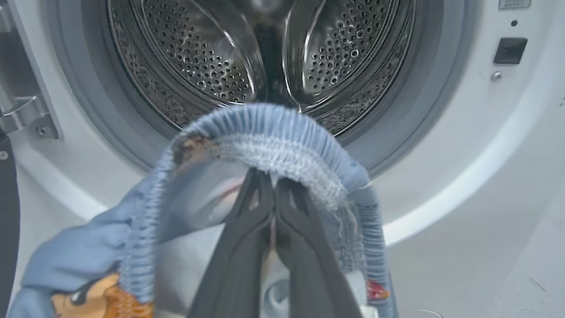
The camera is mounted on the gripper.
For the surface at [289, 52] and the surface at [429, 271], whose distance to the camera is larger?
The surface at [289, 52] is farther.
I need to know which is nearer the camera, the surface at [559, 67] or the surface at [428, 279].
Pretty sure it's the surface at [559, 67].
Would you say the surface at [18, 90] is behind the surface at [248, 30], depth-wise, from the camera's view? Write 1 for yes and 0 for no.
0
